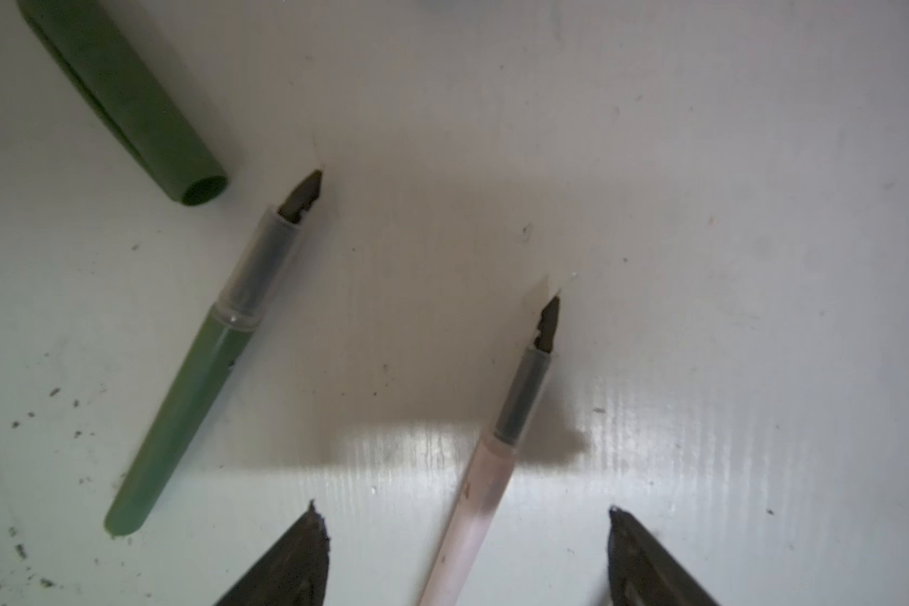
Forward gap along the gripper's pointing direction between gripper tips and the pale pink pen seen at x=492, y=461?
2.2 centimeters.

